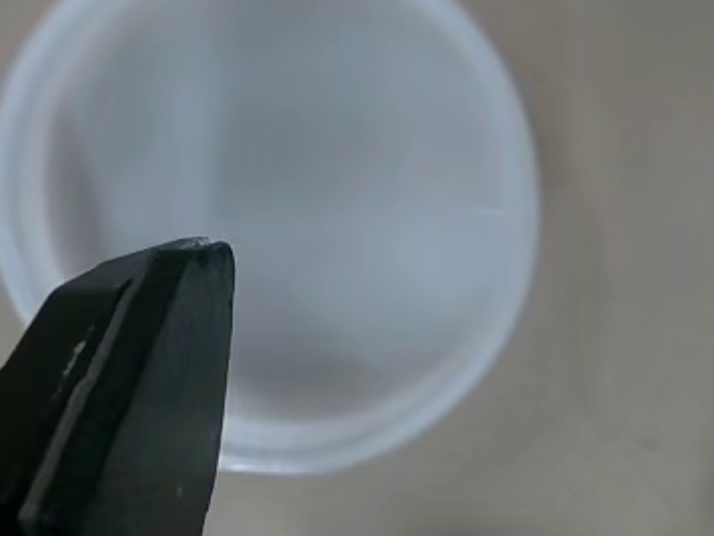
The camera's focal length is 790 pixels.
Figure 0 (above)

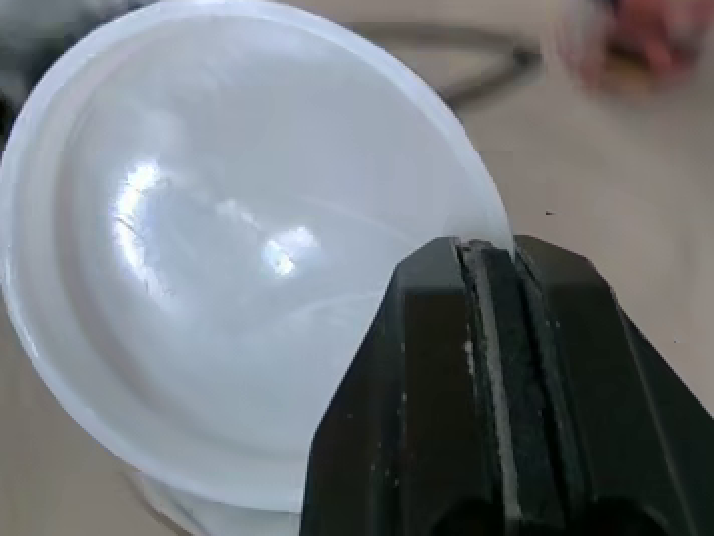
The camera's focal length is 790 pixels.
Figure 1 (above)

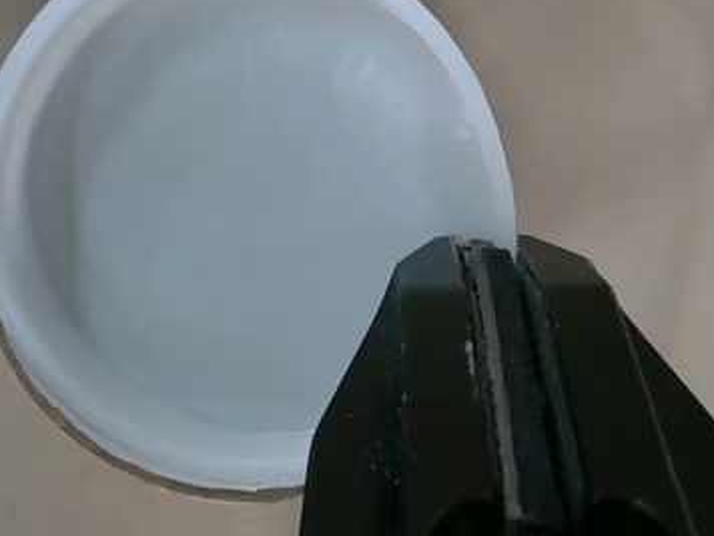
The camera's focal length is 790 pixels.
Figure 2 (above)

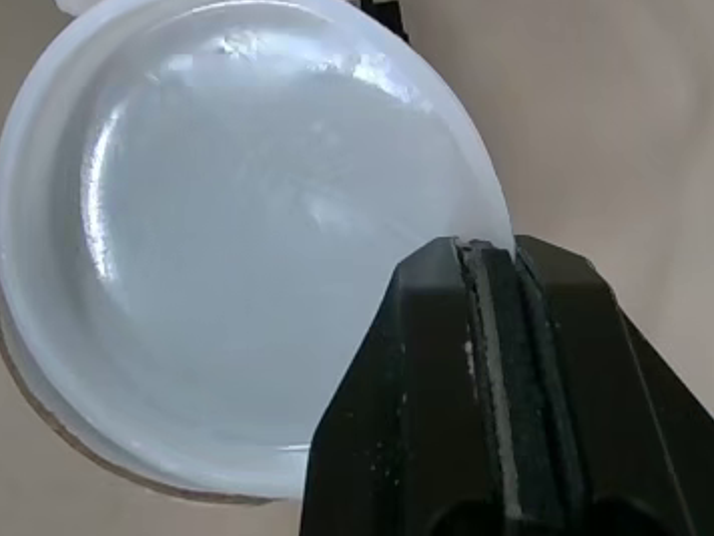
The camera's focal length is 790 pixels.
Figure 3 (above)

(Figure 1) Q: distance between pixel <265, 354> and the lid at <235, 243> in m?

0.018 metres

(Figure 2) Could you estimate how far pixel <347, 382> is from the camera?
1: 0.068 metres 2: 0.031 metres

1

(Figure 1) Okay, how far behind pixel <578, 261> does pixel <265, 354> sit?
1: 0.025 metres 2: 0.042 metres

2

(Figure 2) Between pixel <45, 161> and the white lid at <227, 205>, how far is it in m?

0.023 metres

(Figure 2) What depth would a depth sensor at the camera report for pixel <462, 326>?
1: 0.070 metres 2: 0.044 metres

1

